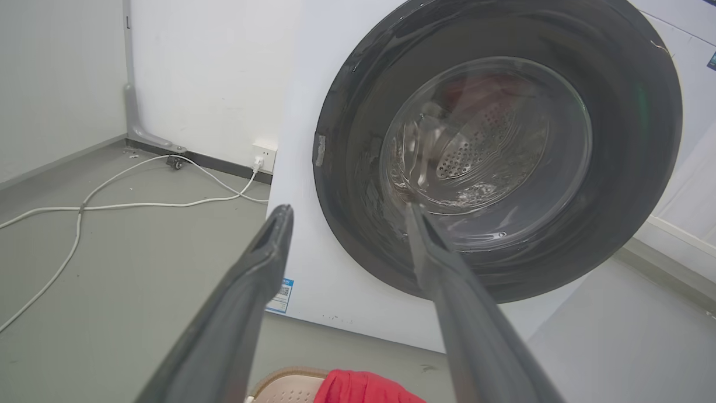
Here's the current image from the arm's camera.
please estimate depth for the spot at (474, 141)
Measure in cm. 45 cm
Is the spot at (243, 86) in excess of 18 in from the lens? Yes
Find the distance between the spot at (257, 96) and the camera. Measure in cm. 100 cm
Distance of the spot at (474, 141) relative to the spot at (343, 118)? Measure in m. 0.22 m
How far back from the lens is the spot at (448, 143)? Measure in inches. 18 in
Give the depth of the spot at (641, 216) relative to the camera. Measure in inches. 16 in
